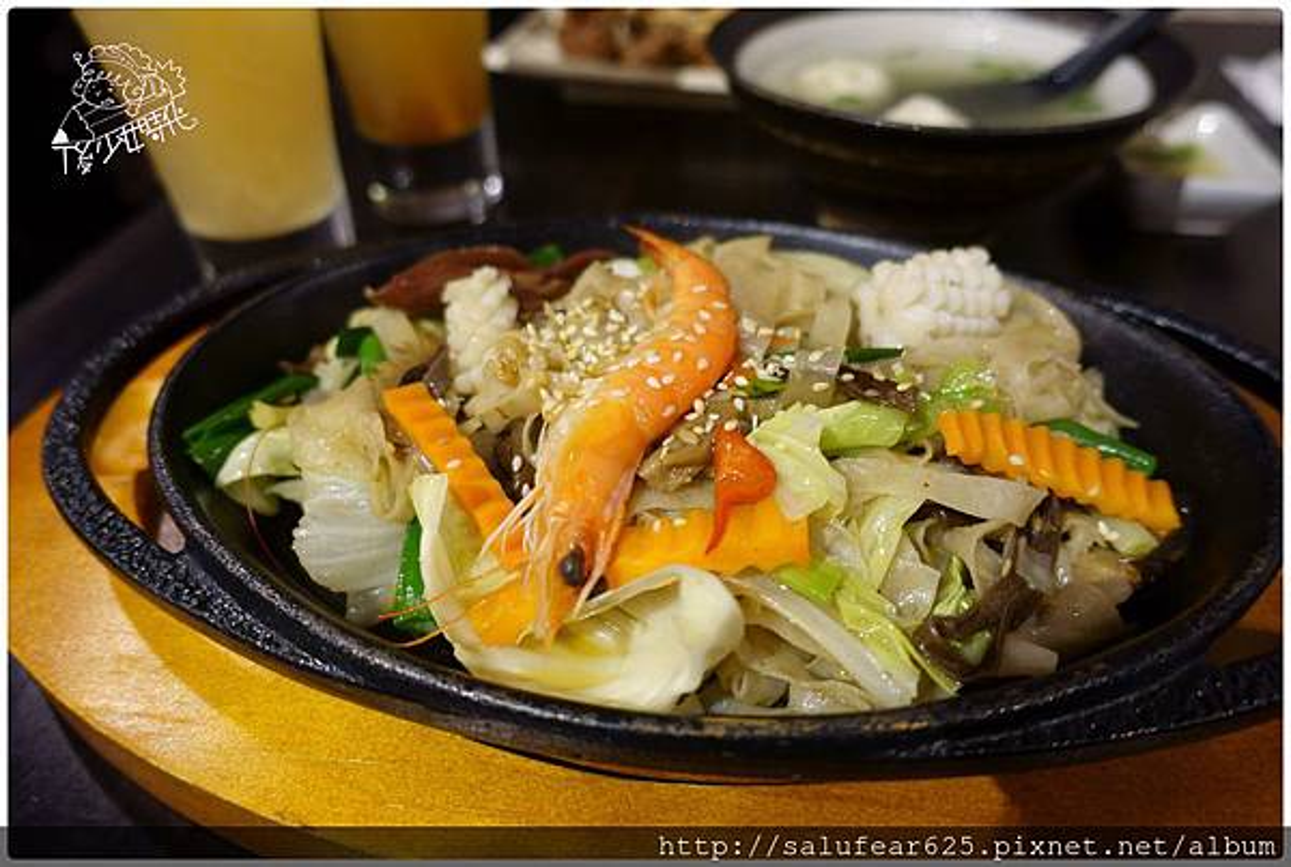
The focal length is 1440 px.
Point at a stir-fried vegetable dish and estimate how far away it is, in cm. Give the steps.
Location: (711, 472)
Edge pixels: (186, 437), (1175, 506)
Size in the image = √((1175 − 186)² + (506 − 437)²) = 991 px
Real size ≈ 20.2 cm
Distance from the camera = focal length × real size ÷ size in the image = 1440 × 20.2 ÷ 991 = 29.4 cm
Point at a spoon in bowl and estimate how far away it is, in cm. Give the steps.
Location: (1059, 74)
Edge pixels: (960, 112), (1169, 13)
Size in the image = √((1169 − 960)² + (112 − 13)²) = 231 px
Real size ≈ 7.6 cm
Distance from the camera = focal length × real size ÷ size in the image = 1440 × 7.6 ÷ 231 = 47.4 cm
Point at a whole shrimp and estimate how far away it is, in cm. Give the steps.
Location: (622, 435)
Edge pixels: (532, 633), (708, 263)
Size in the image = √((708 − 532)² + (633 − 263)²) = 410 px
Real size ≈ 8.0 cm
Distance from the camera = focal length × real size ÷ size in the image = 1440 × 8.0 ÷ 410 = 28.1 cm
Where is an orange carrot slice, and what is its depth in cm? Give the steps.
Location: (1057, 467)
Edge pixels: (937, 420), (1178, 513)
Size in the image = √((1178 − 937)² + (513 − 420)²) = 258 px
Real size ≈ 5.3 cm
Distance from the camera = focal length × real size ÷ size in the image = 1440 × 5.3 ÷ 258 = 29.6 cm
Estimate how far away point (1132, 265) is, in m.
0.472
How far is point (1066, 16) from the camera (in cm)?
49.9
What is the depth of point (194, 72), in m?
0.378
